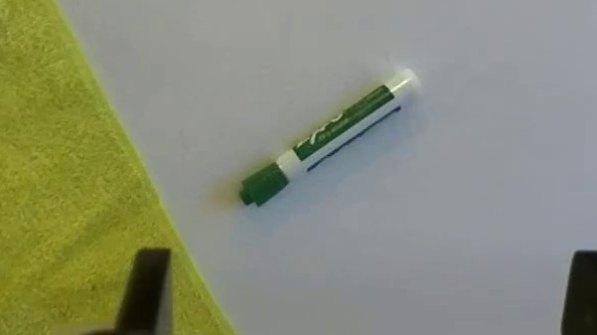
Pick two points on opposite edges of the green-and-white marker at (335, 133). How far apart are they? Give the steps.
True size ≈ 12.3 cm
Opposite edges: (241, 200), (416, 78)
Size in the image = sqrt((416 - 241)^2 + (200 - 78)^2) = 213 px
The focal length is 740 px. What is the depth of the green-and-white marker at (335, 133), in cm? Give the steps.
Depth = focal length * true size / size in the image = 740 * 12.3 / 213 = 42.7 cm
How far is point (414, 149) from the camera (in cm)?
43.8
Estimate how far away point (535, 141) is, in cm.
44.8
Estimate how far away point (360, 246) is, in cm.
45.2
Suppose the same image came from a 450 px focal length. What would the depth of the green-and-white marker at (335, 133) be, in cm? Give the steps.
Depth = focal length * true size / size in the image = 450 * 12.3 / 213 = 26.0 cm
